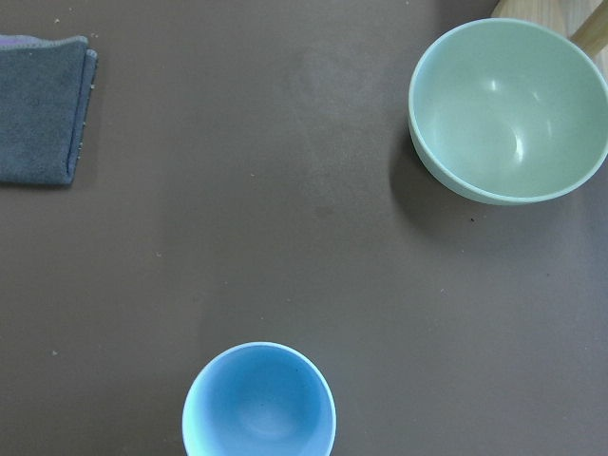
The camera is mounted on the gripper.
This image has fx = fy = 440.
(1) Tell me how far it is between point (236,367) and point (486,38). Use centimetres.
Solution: 28.2 cm
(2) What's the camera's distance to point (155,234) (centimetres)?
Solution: 33.0 cm
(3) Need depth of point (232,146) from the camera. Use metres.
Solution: 0.347 m
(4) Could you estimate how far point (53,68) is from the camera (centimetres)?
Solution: 35.3 cm
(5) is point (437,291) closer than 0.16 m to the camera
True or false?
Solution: false
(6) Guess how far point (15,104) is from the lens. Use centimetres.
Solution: 34.7 cm
